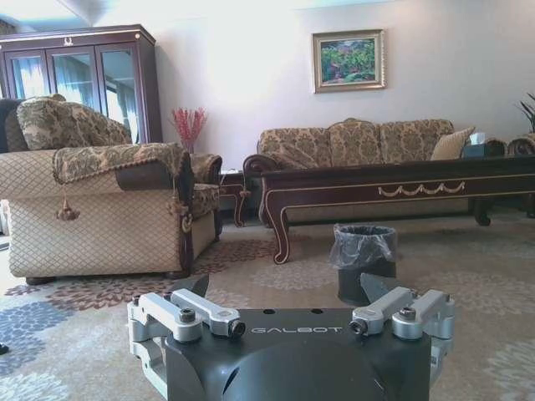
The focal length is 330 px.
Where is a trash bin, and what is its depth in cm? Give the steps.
Pixel: (363, 248)
Edge pixels: (333, 264), (395, 267)
Apparent size = √((395 − 333)² + (267 − 264)²) = 62 px
Actual size ≈ 22.1 cm
Distance = focal length × actual size ÷ apparent size = 330 × 22.1 ÷ 62 = 117.6 cm
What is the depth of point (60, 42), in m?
3.37
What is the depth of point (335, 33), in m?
3.67
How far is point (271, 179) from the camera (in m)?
1.77
